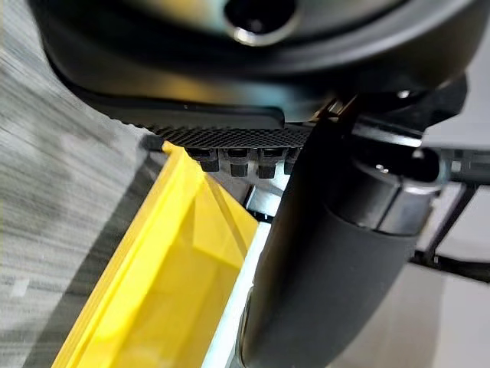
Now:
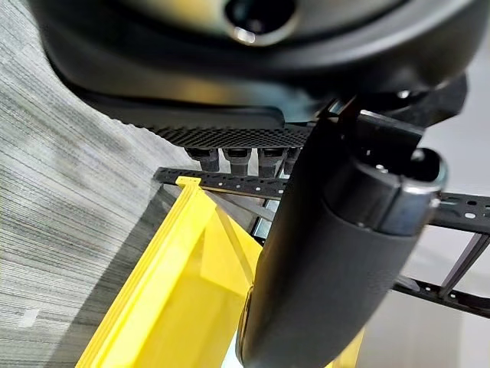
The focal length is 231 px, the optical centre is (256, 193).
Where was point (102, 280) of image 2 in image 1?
[92, 251]
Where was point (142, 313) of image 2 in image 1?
[134, 279]
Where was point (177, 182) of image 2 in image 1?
[163, 148]
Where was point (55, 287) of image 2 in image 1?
[44, 258]
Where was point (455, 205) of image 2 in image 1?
hidden
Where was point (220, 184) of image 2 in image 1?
hidden
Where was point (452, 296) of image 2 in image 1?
[435, 261]
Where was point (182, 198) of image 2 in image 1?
[168, 168]
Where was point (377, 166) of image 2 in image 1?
on the gripper
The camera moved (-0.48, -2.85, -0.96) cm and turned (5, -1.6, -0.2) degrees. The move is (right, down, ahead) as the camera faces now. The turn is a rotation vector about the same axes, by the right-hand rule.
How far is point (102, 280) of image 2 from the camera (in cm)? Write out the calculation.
In image 1: (92, 251)
Lens distortion: small
Corrected for the turn = (92, 251) rotated by (-5, 1.6, 0.2) degrees = (97, 271)
Parallax in y = 271 − 280 = -9 px, too small to triangulate
Estimated depth ≈ 62.3 cm
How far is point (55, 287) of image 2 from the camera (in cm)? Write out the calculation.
In image 1: (44, 258)
Lens distortion: small
Corrected for the turn = (44, 258) rotated by (-5, 1.6, 0.2) degrees = (50, 278)
Parallax in y = 278 − 287 = -9 px, too small to triangulate
Estimated depth ≈ 55.3 cm
